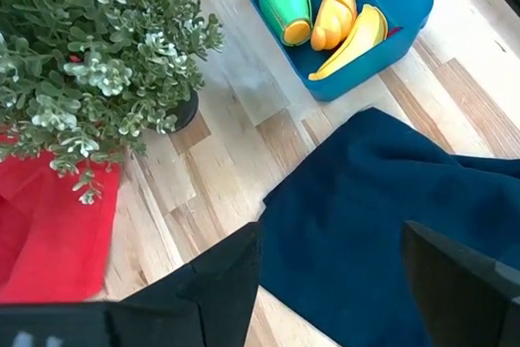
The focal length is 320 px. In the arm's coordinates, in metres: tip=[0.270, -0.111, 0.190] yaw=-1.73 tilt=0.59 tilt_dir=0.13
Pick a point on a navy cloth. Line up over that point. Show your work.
Navy cloth: pixel (368, 219)
Spot straight below the gripper: (356, 241)
Gap right in the picture ≈ 0.011 m
Gap up in the picture ≈ 0.019 m
Picture right, in the arm's axes = (cos(yaw), sin(yaw)) = (cos(-1.73), sin(-1.73)) = (-0.159, -0.987)
Picture up, in the arm's axes = (-sin(yaw), cos(yaw)) = (0.987, -0.159)
Move = gap right × picture right + gap up × picture up = 0.011 × (-0.159, -0.987) + 0.019 × (0.987, -0.159) = (0.017, -0.014) m
Target = tip + move = (0.270, -0.111) + (0.017, -0.014) = (0.287, -0.125) m
Length of the move = √(0.017² + (-0.014)²) = 0.022 m
Lined up before moving (within 0.02 m)? 0.022 ≥ 0.02, so no
